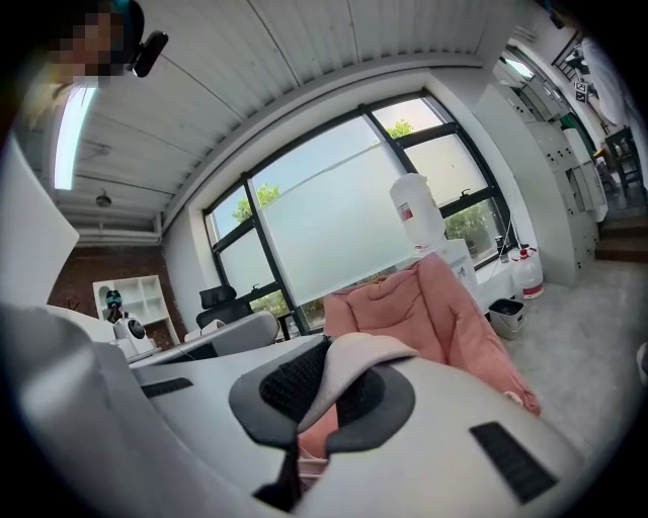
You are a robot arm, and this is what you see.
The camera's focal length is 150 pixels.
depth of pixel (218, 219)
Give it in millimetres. It's roughly 2025 mm from the lens.
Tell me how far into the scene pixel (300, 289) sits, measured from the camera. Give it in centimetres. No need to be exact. Approximately 173 cm.
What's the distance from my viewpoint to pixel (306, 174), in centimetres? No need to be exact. That's 166 cm.
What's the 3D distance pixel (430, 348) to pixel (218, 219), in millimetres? It's about 2783 mm.
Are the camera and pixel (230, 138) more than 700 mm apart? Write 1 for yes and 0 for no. 1
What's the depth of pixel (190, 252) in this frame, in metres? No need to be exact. I'd say 1.74 m.
